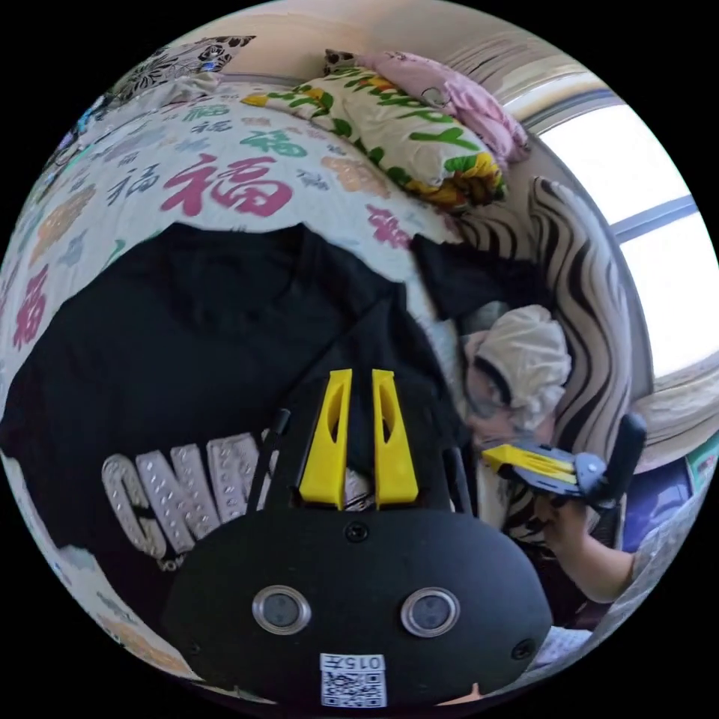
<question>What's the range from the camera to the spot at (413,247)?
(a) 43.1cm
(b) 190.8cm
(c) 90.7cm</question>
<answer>a</answer>
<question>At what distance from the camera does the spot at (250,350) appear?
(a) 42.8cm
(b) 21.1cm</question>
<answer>b</answer>
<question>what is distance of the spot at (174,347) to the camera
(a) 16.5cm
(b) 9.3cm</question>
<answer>a</answer>
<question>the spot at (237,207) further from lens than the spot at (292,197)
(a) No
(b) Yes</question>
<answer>a</answer>
